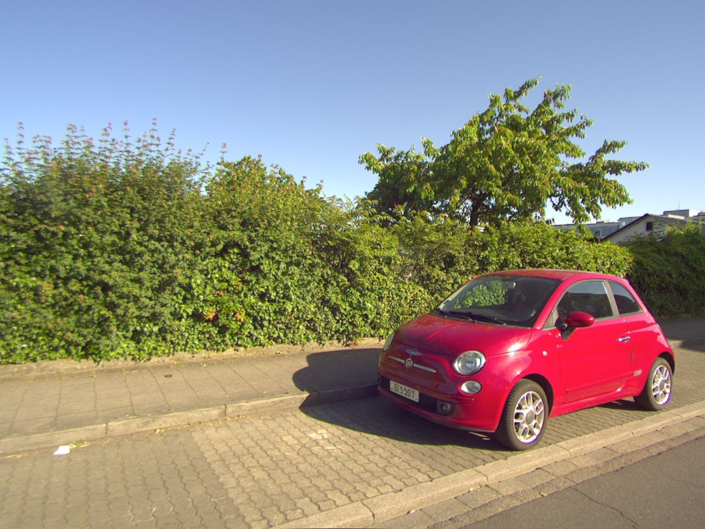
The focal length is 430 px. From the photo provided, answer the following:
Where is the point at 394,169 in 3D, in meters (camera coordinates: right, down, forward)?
(1.06, -2.33, 11.08)

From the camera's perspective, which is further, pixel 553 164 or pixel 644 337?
pixel 553 164

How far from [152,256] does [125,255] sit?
1.05 ft

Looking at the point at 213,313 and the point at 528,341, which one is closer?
the point at 528,341

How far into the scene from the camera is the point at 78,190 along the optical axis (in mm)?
5149

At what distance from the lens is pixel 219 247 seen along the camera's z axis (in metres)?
6.18

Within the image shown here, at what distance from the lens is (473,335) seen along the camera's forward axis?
371cm

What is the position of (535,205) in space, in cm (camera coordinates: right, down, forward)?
(498, -155, 1198)

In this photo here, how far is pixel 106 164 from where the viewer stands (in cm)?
534

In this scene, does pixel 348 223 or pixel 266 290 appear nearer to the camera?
pixel 266 290

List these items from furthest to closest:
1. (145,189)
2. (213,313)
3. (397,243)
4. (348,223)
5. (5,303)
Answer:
(397,243)
(348,223)
(213,313)
(145,189)
(5,303)

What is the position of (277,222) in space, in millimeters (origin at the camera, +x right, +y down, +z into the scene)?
(-1130, -600, 6474)

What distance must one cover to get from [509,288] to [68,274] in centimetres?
536

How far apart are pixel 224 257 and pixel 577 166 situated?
8.90m

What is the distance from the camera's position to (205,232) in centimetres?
586

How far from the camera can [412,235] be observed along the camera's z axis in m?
8.28

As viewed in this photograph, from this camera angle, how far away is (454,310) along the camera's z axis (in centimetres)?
429

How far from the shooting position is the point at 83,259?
16.7ft

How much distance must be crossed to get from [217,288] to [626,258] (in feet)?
33.8

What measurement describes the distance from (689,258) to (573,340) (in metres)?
11.9

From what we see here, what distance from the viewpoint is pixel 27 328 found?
490cm

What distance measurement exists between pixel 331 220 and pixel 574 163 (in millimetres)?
6716

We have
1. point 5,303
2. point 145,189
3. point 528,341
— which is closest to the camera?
point 528,341
